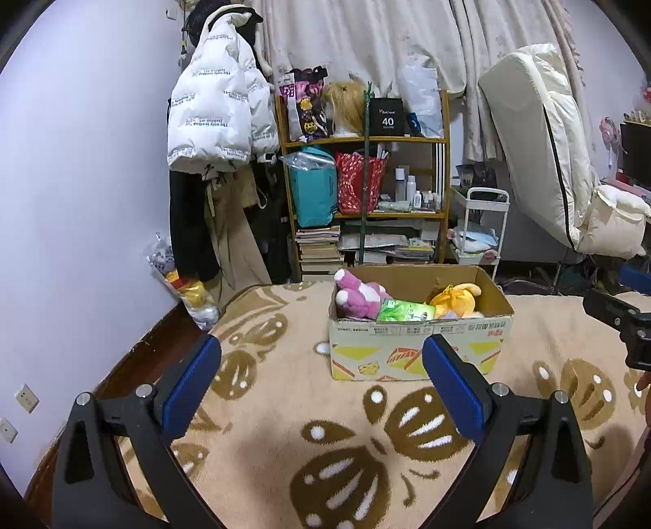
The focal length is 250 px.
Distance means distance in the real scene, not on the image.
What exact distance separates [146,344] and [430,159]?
1.65 meters

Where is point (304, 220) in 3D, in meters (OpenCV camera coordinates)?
(-0.077, -0.189, 1.053)

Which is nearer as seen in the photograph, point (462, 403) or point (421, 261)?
point (462, 403)

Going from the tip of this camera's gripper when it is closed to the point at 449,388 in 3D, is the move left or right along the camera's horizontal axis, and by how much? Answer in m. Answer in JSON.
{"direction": "right", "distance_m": 0.049}

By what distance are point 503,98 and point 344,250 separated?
1.00m

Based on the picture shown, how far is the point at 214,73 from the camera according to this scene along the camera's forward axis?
593 mm

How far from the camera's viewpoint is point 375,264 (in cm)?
113.5

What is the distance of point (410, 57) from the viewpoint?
30.78 inches

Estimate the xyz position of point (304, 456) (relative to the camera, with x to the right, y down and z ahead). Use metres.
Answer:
(-0.021, 0.218, 0.226)

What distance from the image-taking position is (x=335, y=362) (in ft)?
1.01

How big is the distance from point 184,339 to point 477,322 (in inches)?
49.15

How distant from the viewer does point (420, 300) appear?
0.40 metres

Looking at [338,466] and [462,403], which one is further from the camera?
[338,466]

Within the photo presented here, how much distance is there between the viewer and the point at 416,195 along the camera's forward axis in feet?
3.43

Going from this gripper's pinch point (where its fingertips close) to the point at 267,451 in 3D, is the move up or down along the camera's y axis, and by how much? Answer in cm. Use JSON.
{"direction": "down", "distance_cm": 18.5}

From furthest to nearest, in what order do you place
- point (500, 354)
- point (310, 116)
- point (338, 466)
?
1. point (310, 116)
2. point (500, 354)
3. point (338, 466)

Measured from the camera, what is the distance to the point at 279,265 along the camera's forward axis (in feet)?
4.07

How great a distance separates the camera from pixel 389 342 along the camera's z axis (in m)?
0.28

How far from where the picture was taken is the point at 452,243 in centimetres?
96.9

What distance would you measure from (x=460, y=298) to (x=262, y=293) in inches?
17.02

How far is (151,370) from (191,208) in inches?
30.51

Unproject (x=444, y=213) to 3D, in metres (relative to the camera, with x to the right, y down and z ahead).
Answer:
(0.524, -0.224, 0.968)

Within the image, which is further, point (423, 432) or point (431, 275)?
point (431, 275)

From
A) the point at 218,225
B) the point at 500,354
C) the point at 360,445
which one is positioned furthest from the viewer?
the point at 218,225

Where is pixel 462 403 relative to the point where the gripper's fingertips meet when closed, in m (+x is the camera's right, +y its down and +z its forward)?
(0.049, 0.013, -0.063)

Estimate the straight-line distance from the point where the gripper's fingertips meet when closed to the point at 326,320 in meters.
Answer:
0.33

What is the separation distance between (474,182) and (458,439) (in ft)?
2.87
